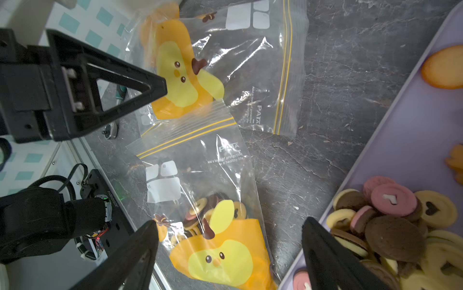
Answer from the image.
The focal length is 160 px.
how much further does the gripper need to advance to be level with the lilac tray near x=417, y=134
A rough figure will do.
Roughly 9 centimetres.
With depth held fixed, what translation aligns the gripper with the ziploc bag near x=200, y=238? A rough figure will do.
Move the gripper 3 centimetres left and 9 centimetres down.
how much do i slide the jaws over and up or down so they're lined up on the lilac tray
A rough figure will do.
Shift it 19 centimetres right and 2 centimetres up.
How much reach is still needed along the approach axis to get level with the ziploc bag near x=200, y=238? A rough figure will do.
Still 6 centimetres.
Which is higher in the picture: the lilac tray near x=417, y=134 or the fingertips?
The lilac tray near x=417, y=134 is higher in the picture.
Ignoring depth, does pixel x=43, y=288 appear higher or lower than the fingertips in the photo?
In the photo, pixel x=43, y=288 appears lower than the fingertips.
